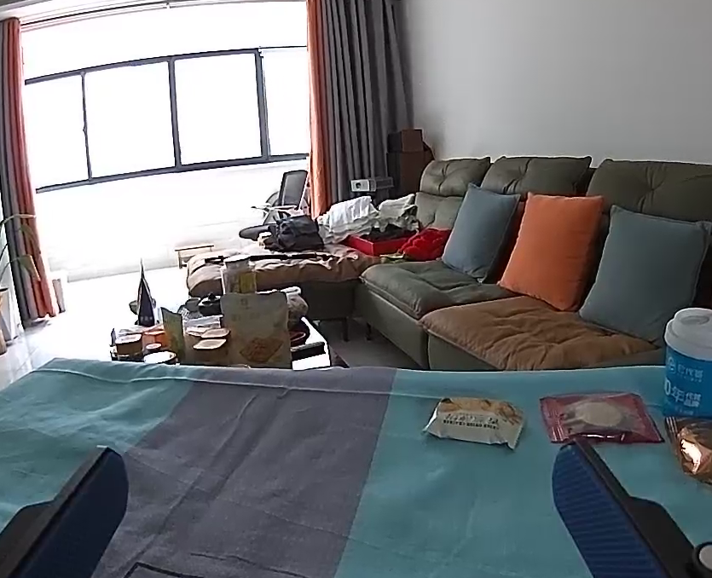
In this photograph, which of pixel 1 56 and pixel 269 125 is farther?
pixel 269 125

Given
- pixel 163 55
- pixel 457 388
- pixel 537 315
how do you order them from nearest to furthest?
pixel 457 388
pixel 537 315
pixel 163 55

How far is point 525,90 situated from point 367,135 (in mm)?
1511

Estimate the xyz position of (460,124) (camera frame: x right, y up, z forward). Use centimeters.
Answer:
(64.7, 101.7, 309.4)

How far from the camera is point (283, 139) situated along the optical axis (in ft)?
14.03

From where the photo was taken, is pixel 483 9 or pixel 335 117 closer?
pixel 483 9

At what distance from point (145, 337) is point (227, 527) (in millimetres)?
1166

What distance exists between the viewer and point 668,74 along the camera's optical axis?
4.943ft

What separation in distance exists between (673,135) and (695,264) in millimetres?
643

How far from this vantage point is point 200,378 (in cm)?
43.9

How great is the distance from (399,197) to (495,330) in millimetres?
2167

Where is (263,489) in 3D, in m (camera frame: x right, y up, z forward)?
(-0.054, -0.119, 0.291)

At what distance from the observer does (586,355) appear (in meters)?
1.22

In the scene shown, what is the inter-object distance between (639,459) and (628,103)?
6.210 feet

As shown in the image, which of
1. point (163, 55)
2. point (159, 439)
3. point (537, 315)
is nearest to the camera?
point (159, 439)

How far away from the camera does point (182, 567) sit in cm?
22.3

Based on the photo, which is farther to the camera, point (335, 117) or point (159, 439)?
point (335, 117)

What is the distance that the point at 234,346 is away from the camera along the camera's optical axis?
1.19m

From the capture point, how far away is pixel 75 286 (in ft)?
13.10

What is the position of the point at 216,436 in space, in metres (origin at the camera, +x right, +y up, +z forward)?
(-0.098, -0.104, 0.349)

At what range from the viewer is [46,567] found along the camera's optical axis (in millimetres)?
67

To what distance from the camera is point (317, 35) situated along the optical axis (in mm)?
3449

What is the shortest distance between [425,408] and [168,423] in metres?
0.19
